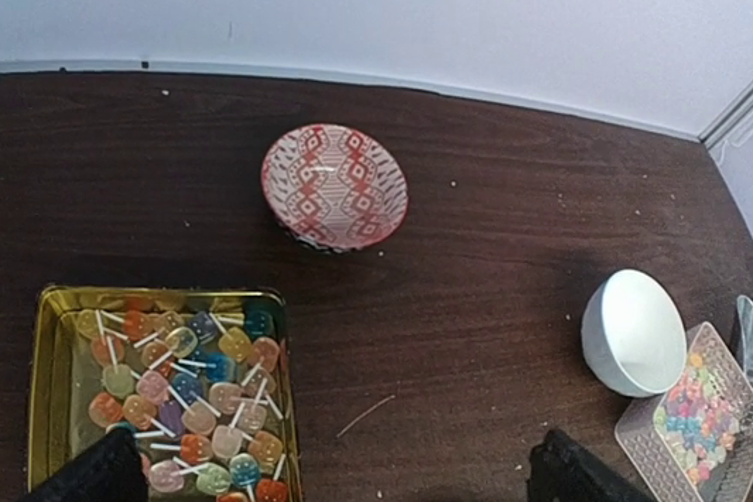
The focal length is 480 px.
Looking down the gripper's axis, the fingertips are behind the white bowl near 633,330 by 26 cm.
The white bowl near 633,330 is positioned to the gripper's right.
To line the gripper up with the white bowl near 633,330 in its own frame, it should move 29 cm to the right and 18 cm down.
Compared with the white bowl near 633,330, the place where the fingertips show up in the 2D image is lower.
